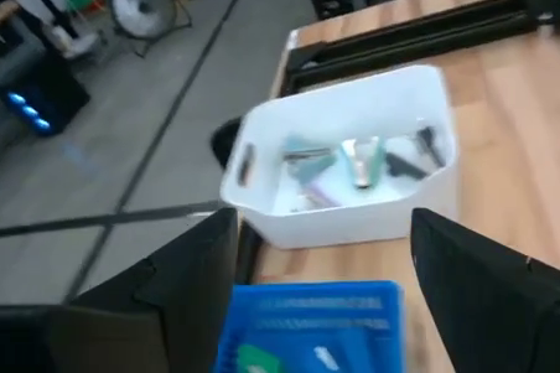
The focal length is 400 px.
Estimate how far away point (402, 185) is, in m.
0.378
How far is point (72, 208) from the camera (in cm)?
222.6
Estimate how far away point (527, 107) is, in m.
0.393
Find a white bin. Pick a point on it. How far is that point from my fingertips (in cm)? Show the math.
Where the fingertips would meet: at (327, 225), depth ≈ 11.0 cm
White bin: at (368, 107), depth ≈ 40.3 cm
Forward = object depth − fingertip depth = 40.3 − 11.0 = 29.3 cm
Right of the fingertips ≈ 6.9 cm
Down from the fingertips ≈ -6.7 cm
Straight-line distance = √(forward² + right² + down²) = √(29.3² + 6.9² + (-6.7)²) = 30.8 cm
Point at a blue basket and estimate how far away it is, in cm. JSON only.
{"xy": [289, 319], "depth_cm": 30.6}
